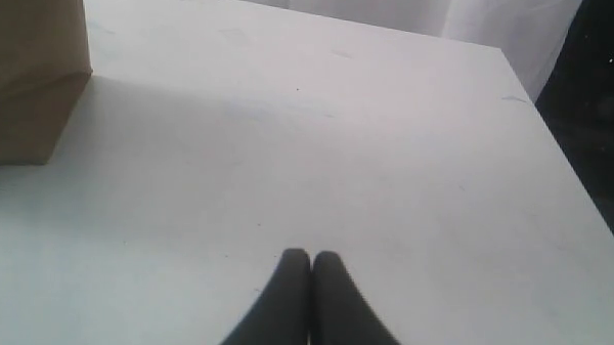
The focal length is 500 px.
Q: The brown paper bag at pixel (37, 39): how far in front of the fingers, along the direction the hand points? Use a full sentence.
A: The forward distance from the fingertips along the approach axis to the brown paper bag is 24.0 cm.
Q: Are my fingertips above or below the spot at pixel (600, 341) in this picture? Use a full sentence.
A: In the picture, the fingertips are above the spot at pixel (600, 341).
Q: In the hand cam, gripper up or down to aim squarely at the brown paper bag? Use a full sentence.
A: For the jaws to point directly at the brown paper bag, the camera frame direction is up.
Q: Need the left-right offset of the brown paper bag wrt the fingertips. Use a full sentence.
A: The lateral shift required before the jaws line up with the brown paper bag is 17.7 cm left.
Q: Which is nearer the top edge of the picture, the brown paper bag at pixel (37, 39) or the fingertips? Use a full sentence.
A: The brown paper bag at pixel (37, 39) is nearer the top of the picture than the fingertips.
